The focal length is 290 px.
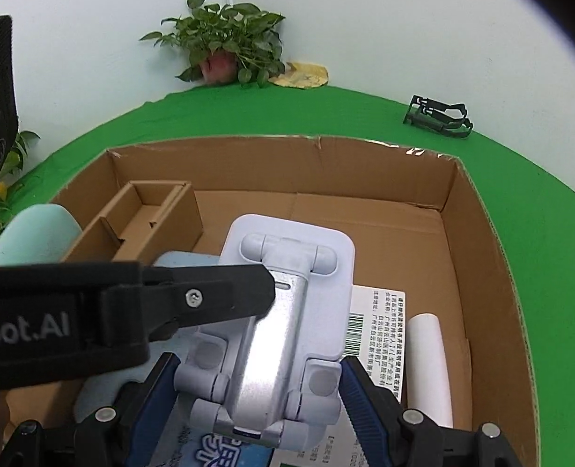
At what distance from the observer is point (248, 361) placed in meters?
0.10

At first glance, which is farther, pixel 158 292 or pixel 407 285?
pixel 407 285

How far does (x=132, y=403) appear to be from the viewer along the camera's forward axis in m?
0.07

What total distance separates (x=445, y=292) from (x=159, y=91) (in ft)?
3.52

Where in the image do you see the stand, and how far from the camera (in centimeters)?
(280, 331), 10.4 centimeters

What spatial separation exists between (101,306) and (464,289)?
248mm

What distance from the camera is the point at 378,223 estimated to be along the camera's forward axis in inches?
11.27

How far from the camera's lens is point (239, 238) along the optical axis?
0.14 meters

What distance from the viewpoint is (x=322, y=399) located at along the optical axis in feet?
0.30

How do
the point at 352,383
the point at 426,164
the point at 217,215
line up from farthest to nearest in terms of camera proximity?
the point at 217,215 > the point at 426,164 > the point at 352,383

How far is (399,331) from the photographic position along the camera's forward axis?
15.2 centimetres

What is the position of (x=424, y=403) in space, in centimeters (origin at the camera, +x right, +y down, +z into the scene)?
(7.7, 8.6, 12.2)

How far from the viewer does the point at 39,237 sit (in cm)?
17.7

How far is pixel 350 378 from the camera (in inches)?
3.64

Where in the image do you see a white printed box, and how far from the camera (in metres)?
(373, 326), 0.157 metres

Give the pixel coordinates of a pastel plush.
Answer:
[36, 233]

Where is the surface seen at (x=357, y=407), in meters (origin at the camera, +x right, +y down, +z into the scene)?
(0.025, 0.057, 0.082)

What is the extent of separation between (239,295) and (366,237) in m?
0.20

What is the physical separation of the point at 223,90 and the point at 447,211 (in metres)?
0.82

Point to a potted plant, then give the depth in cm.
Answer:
[228, 46], 76.1 cm

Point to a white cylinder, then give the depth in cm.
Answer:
(430, 368), 13.6 cm

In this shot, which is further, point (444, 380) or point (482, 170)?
point (482, 170)
